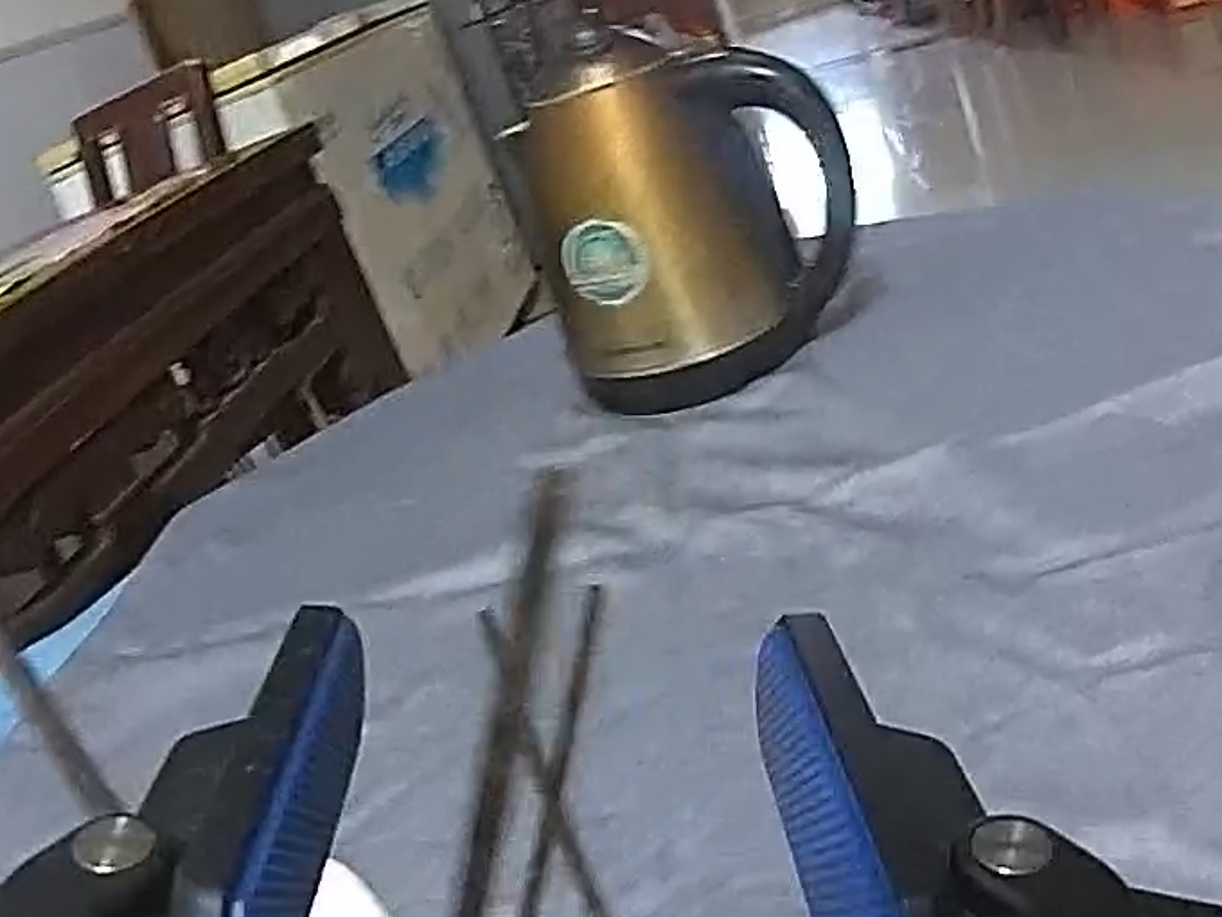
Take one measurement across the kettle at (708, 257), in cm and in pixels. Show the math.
True size ≈ 20.9 cm
Edges: (653, 42), (741, 385)
Apparent size = √((741 - 653)² + (385 - 42)²) = 354 px
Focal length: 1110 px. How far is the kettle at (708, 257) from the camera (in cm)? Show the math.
Distance from the camera = focal length × true size / apparent size = 1110 × 20.9 / 354 = 65.5 cm
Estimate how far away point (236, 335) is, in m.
0.963
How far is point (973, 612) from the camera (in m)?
0.393
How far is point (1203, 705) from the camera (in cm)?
30.2
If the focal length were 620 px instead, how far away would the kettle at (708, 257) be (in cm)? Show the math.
Distance from the camera = focal length × true size / apparent size = 620 × 20.9 / 354 = 36.6 cm
